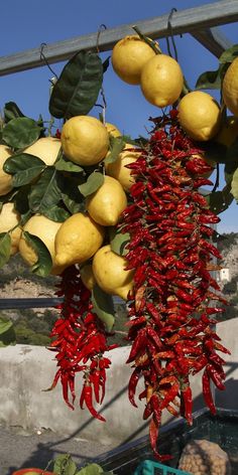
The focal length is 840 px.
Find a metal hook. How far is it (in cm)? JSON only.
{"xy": [171, 34], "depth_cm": 140.9}
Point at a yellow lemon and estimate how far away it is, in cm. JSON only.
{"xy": [43, 234], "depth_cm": 142.7}
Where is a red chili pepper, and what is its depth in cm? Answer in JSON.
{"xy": [208, 392], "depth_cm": 137.3}
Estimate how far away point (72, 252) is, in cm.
137.2
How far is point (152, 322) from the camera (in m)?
1.266
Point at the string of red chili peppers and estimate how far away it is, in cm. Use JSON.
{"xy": [171, 279], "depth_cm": 126.7}
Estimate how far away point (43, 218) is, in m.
1.446
